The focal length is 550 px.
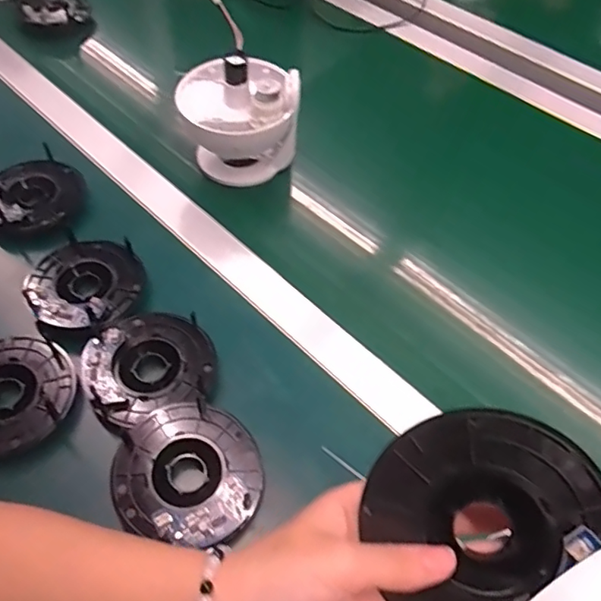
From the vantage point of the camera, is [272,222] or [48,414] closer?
[48,414]

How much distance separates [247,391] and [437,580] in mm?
240

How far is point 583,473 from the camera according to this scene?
0.229 metres

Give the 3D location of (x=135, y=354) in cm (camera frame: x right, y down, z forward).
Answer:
(-13.2, 4.4, 42.8)

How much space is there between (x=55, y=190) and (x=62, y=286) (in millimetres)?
120

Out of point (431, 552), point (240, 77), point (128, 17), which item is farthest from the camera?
point (128, 17)

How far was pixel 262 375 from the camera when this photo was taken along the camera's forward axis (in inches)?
17.43

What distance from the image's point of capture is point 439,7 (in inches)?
32.92

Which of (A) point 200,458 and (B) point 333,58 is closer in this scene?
(A) point 200,458

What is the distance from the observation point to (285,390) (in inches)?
17.36

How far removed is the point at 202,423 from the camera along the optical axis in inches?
15.47

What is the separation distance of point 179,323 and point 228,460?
5.05 inches

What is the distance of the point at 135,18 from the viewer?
1.282 metres

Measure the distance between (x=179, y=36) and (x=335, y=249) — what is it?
0.905 metres

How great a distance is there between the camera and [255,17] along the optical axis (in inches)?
35.62

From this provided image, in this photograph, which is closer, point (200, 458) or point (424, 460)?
point (424, 460)

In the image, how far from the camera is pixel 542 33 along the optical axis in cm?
177.1

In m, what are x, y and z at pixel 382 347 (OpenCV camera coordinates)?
(0.106, 0.062, 0.719)

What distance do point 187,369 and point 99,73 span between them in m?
0.631

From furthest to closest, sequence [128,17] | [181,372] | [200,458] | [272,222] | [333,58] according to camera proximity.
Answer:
1. [128,17]
2. [333,58]
3. [272,222]
4. [181,372]
5. [200,458]

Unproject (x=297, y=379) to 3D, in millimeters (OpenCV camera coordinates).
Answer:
(-2, 65, 444)

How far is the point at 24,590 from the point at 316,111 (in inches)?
34.01

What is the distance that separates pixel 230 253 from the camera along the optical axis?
0.666 metres
